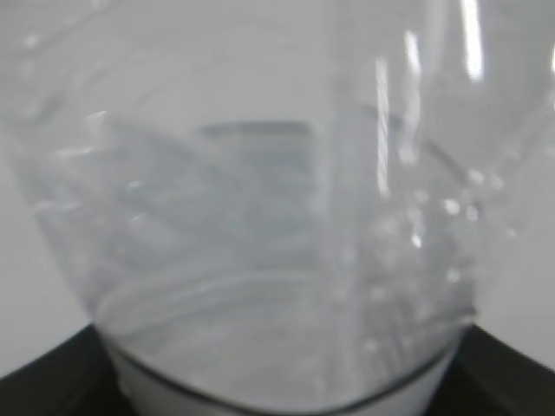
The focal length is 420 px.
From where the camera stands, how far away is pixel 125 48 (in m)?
0.322

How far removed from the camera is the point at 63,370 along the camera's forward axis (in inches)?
2.77

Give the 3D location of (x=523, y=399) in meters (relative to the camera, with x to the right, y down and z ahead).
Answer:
(0.035, 0.030, 0.061)

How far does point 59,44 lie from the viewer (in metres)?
0.318

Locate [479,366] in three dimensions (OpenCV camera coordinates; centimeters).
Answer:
(3.3, 2.9, 7.1)

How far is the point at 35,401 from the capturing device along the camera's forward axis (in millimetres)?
61

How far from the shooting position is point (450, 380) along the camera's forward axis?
0.071 m

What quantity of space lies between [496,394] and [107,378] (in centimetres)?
6.0

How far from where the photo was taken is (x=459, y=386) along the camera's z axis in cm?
6.8

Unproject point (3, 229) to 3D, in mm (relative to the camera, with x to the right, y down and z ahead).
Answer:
(-170, 23, 264)

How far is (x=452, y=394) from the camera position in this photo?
0.070 meters

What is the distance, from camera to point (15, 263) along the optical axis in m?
0.257

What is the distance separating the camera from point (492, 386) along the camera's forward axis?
6.5 cm
